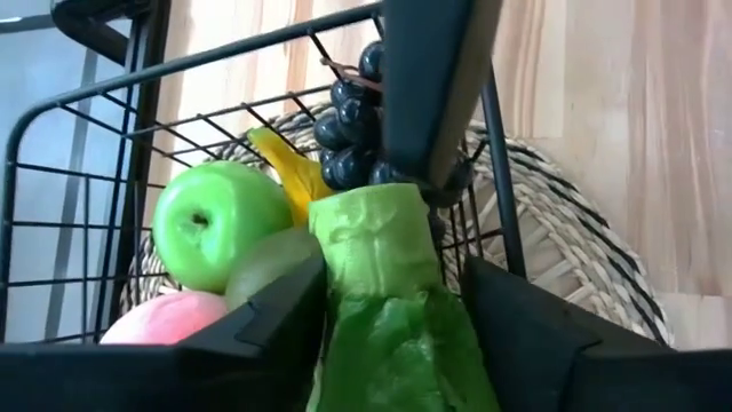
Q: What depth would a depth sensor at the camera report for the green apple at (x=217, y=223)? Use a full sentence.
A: The camera depth at the green apple at (x=217, y=223) is 0.195 meters.
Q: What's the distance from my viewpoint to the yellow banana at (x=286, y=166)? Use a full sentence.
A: In this image, the depth of the yellow banana at (x=286, y=166) is roughly 0.197 meters.
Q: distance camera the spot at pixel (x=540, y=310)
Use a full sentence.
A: The spot at pixel (x=540, y=310) lies at roughly 0.070 meters from the camera.
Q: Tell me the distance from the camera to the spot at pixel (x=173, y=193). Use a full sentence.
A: The camera sees the spot at pixel (x=173, y=193) at a depth of 0.201 meters.
